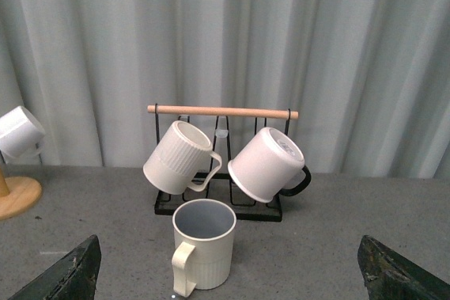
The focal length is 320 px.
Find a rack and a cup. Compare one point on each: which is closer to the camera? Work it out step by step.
Rack: at (251, 212), depth ~ 56.7 cm
Cup: at (204, 244), depth ~ 37.8 cm
Comparison: 37.8 < 56.7
Closer: cup
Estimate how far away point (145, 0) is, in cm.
52.9
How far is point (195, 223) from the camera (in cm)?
45.7
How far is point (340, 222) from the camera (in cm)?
55.0
